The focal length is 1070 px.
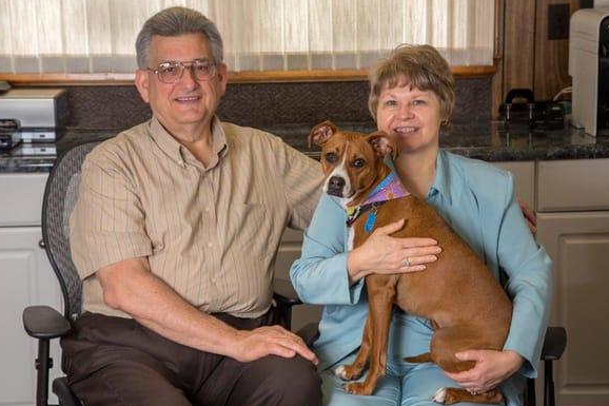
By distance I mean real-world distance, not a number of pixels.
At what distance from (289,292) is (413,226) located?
0.44 metres

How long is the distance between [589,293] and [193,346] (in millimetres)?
1475

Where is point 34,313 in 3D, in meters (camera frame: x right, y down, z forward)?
(-0.59, 0.24, 2.36)

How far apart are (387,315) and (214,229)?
46cm

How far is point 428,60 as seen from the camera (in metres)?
2.30

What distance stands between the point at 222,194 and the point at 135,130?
26cm

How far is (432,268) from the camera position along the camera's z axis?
2213 mm

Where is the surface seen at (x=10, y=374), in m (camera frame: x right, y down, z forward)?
(-0.88, 0.51, 3.22)

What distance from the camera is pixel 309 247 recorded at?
2.33 m

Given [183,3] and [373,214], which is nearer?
[373,214]

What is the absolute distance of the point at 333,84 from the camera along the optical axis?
3.66 m

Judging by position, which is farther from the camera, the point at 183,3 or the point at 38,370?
the point at 183,3

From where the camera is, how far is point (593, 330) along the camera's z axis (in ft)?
10.8

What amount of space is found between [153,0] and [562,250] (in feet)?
5.03

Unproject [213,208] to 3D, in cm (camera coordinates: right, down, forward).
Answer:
(-21, 1, 243)

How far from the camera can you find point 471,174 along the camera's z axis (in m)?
2.33

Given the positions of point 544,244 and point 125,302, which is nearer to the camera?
point 125,302

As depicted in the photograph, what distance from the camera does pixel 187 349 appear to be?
2315mm

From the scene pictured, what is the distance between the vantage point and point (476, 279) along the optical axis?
2.20m

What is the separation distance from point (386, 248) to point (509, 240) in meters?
0.29

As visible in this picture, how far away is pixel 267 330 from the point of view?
7.47 ft
